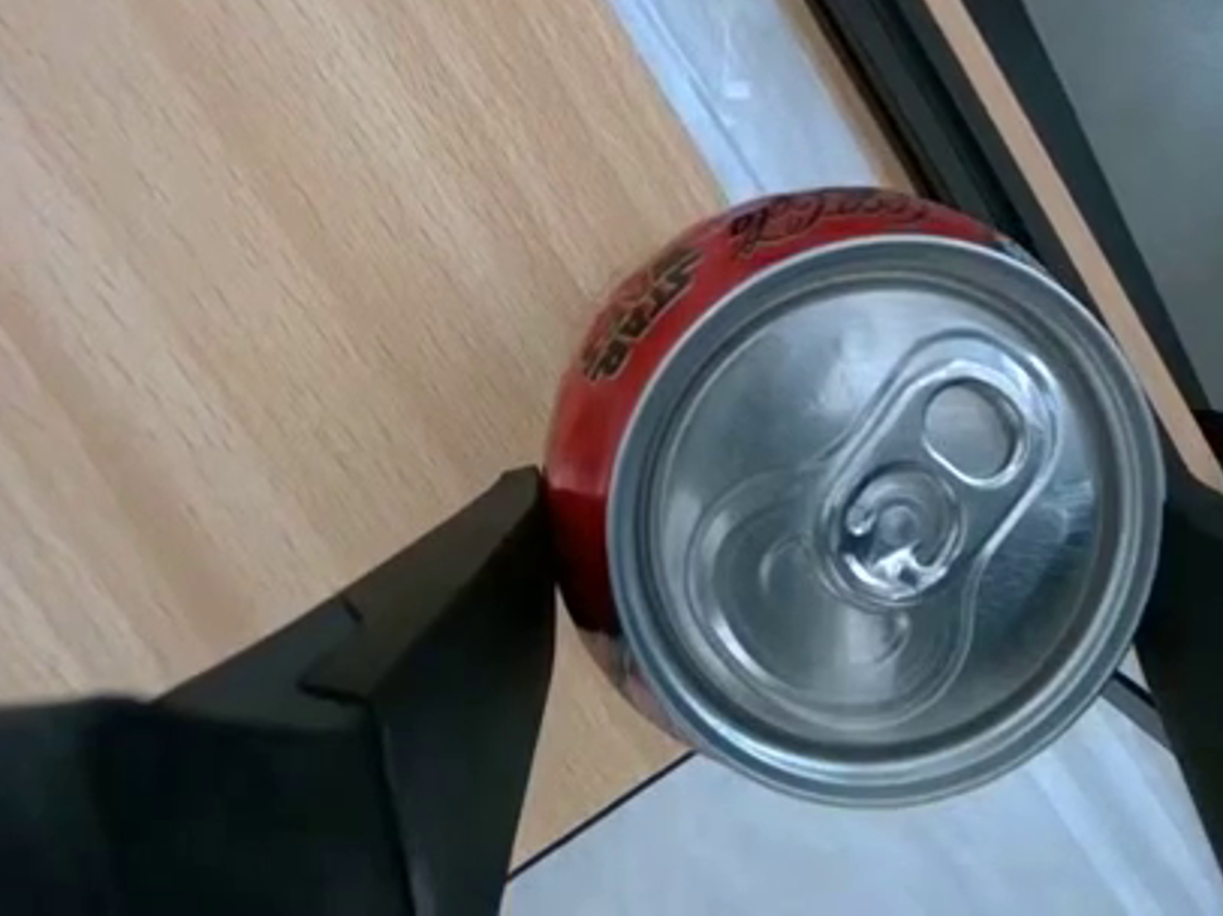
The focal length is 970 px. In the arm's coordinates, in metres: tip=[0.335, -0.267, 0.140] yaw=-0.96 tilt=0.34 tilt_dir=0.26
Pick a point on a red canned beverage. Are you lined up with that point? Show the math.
Red canned beverage: pixel (863, 510)
Going straight down, the gripper lands at: (845, 535)
Offset right in the picture ~ -0.001 m
Offset up in the picture ~ 0.006 m
Picture right, in the arm's axes = (cos(yaw), sin(yaw)) = (cos(-0.96), sin(-0.96)) = (0.574, -0.819)
Picture up, in the arm's axes = (-sin(yaw), cos(yaw)) = (0.819, 0.574)
Move = offset right * picture right + offset up * picture up = -0.001 * (0.574, -0.819) + 0.006 * (0.819, 0.574) = (0.004, 0.004) m
Goal = tip + move = (0.335, -0.267) + (0.004, 0.004) = (0.339, -0.263) m
Distance to move = sqrt(0.004**2 + 0.004**2) = 0.006 m
Lined up (within 0.02 m)? 0.006 < 0.02, so yes
